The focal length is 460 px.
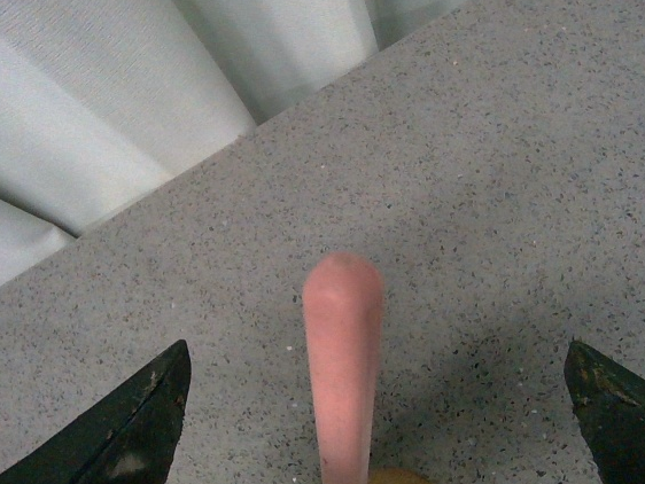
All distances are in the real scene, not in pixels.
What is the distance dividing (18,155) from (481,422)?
32.0 centimetres

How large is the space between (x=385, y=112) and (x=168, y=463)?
263 mm

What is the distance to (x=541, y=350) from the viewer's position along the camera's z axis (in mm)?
226

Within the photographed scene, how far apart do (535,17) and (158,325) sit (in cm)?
32.0

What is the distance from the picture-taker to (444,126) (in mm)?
290

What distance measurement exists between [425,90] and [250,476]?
0.260m

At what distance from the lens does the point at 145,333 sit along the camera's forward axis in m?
0.300

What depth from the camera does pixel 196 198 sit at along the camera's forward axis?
0.327 m

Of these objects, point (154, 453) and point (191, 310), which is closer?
point (154, 453)

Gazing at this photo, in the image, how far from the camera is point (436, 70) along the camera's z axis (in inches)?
12.08

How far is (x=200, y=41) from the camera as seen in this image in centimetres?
29.2

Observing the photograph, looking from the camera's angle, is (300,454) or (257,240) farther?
(257,240)

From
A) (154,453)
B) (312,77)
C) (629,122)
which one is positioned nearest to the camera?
(154,453)

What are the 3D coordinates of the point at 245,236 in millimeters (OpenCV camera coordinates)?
(-51, -3, 303)

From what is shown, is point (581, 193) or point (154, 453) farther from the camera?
point (581, 193)

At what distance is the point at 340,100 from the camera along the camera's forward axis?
1.053 feet

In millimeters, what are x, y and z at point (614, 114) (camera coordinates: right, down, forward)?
(168, -74, 259)

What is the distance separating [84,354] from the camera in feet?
1.015

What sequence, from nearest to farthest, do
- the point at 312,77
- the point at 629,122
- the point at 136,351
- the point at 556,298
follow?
1. the point at 556,298
2. the point at 629,122
3. the point at 136,351
4. the point at 312,77

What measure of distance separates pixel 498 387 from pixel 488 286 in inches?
2.08

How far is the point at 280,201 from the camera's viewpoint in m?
0.305

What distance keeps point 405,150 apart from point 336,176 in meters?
0.047

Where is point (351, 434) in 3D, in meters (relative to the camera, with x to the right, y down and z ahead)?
(0.004, 0.026, 0.062)
